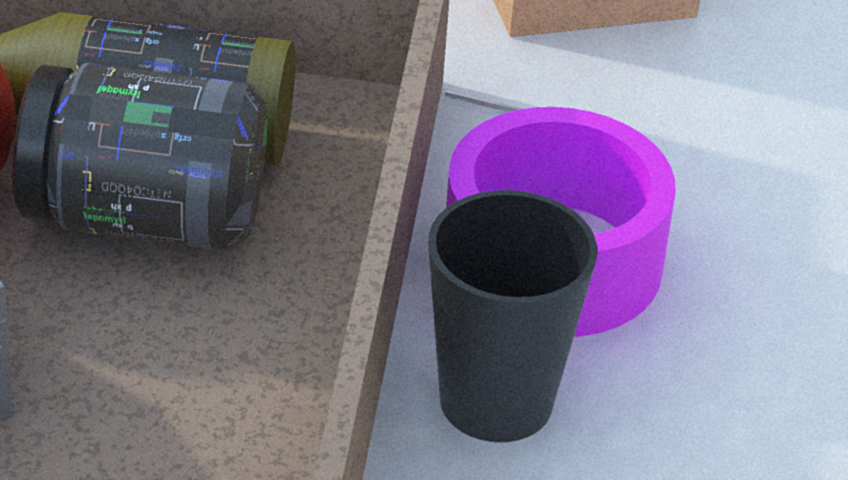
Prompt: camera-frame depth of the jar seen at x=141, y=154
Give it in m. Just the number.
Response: 1.06

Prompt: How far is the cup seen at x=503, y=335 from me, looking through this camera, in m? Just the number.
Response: 0.99

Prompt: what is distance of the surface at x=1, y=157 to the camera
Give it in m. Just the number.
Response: 1.10

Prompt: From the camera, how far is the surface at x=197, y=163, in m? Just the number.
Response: 1.06

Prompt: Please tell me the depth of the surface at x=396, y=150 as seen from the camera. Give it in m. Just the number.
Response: 1.06

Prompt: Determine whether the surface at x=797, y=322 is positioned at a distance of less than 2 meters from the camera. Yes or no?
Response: yes

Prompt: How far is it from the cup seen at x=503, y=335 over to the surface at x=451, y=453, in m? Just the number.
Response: 0.07

